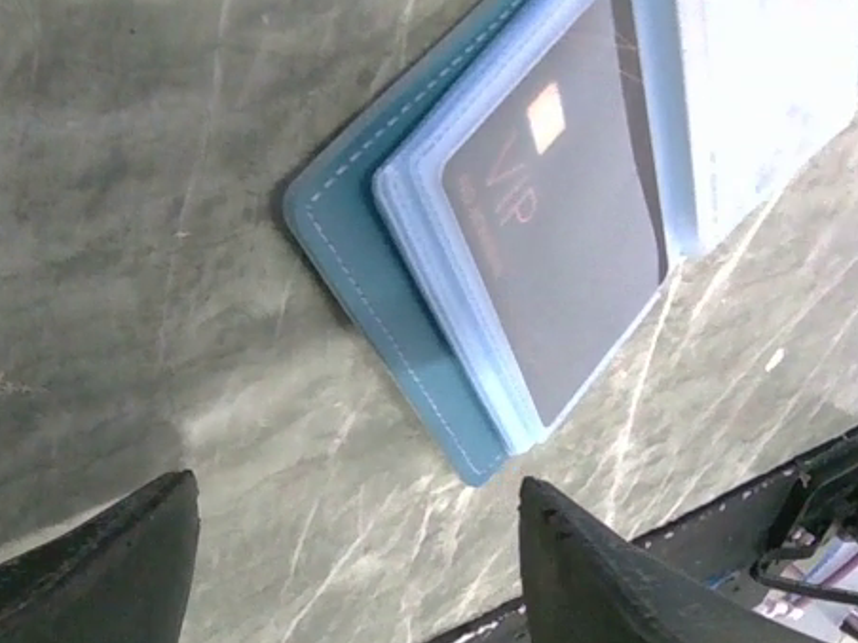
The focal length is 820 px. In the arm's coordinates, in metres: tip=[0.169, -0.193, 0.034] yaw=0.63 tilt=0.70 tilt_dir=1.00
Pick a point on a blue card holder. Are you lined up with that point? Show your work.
Blue card holder: pixel (333, 215)
Going straight down, the gripper lands at: (277, 418)
Gap right in the image ≈ 0.006 m
Gap up in the image ≈ 0.047 m
Image right, in the arm's axes = (cos(yaw), sin(yaw)) = (cos(0.63), sin(0.63)) = (0.808, 0.589)
Image up, in the arm's axes = (-sin(yaw), cos(yaw)) = (-0.589, 0.808)
Move = gap right × image right + gap up × image up = 0.006 × (0.808, 0.589) + 0.047 × (-0.589, 0.808) = (-0.023, 0.042) m
Goal = tip + move = (0.169, -0.193) + (-0.023, 0.042) = (0.146, -0.151) m
Length of the move = √((-0.023)² + 0.042²) = 0.048 m
Lined up (within 0.02 m)? 0.048 ≥ 0.02, so no
